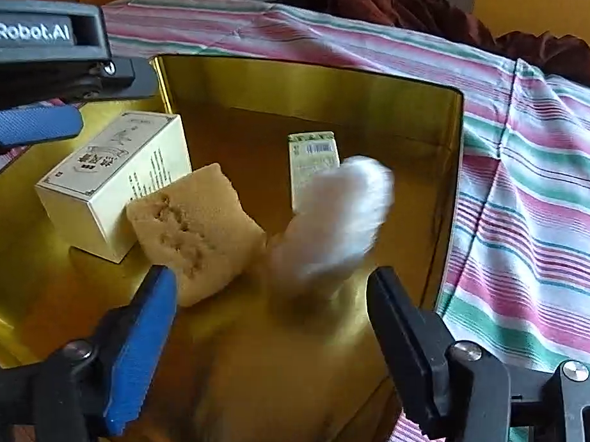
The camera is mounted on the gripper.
- would the yellow sponge be more than 2.5 cm across
Answer yes or no.
= Yes.
- Looking at this photo, what's the depth of the striped bedspread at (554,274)? Measure in cm. Leave out the unit.
= 18.9
- Need to know the nearer one: the shallow gold metal tray or the yellow sponge.
= shallow gold metal tray
- How far off is the yellow sponge at (195,228) from the striped bedspread at (554,274)? Measure in cm. Leave out the unit.
= 21.5
